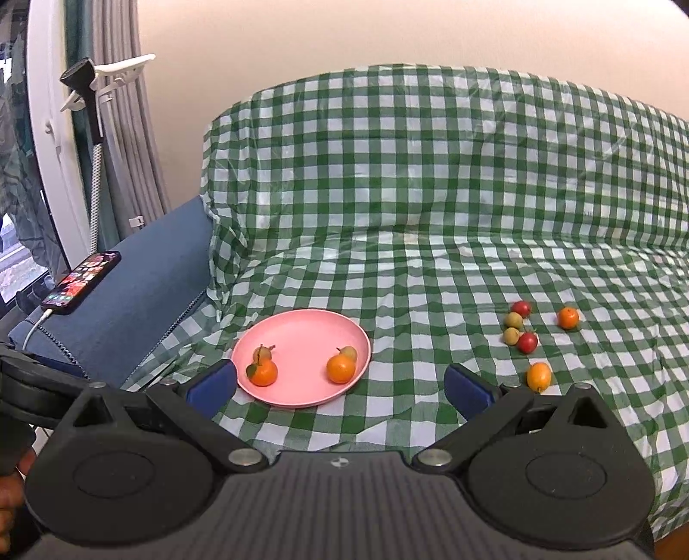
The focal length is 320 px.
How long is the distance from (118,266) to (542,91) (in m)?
1.00

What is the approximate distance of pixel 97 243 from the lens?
0.80 metres

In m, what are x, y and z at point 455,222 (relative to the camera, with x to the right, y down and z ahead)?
(0.280, -0.159, 0.736)

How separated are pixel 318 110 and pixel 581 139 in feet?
2.23

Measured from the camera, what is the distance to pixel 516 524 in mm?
35

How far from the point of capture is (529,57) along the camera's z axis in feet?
2.03

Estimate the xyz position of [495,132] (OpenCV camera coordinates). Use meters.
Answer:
(0.368, -0.369, 0.636)

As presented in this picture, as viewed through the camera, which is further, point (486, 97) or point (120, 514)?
point (486, 97)

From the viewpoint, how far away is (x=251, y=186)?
0.73 meters

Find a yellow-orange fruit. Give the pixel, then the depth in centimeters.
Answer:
(539, 376), 35.1 centimeters

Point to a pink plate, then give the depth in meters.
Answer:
(302, 332), 0.513 meters

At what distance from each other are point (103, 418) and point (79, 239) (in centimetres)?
127.6

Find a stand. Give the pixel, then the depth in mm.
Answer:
[93, 129], 614 mm

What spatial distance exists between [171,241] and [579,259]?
89.3 centimetres

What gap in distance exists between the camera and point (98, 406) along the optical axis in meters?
0.07

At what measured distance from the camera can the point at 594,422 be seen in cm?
6.2

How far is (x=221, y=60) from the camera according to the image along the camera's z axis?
0.80m

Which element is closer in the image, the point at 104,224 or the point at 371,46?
the point at 371,46

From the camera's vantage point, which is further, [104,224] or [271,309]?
[104,224]

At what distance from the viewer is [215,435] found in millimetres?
63
